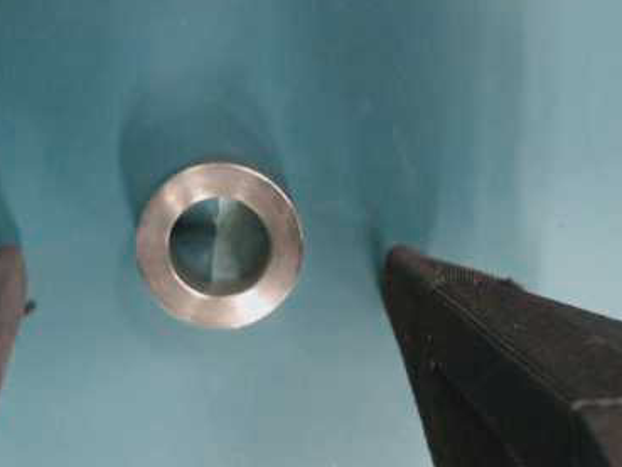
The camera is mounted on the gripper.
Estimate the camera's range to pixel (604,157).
I'd estimate 15.2 cm.
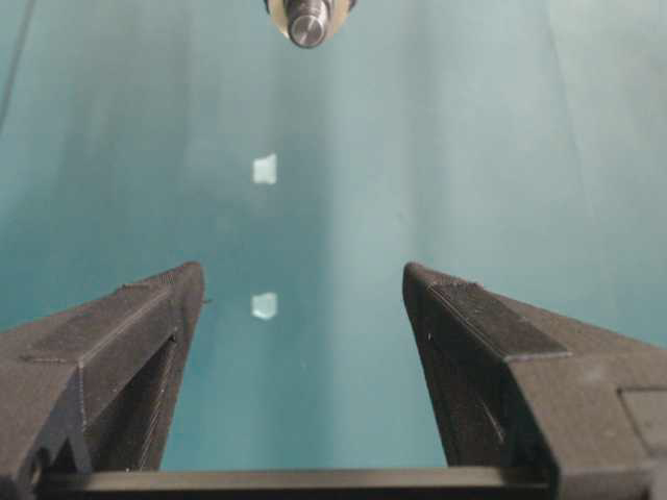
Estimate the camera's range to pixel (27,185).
I'd estimate 30.3 cm.
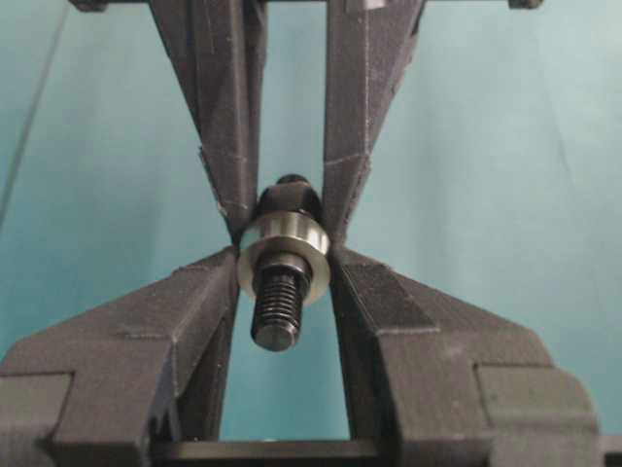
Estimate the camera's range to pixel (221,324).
I'd estimate 14.1 cm.
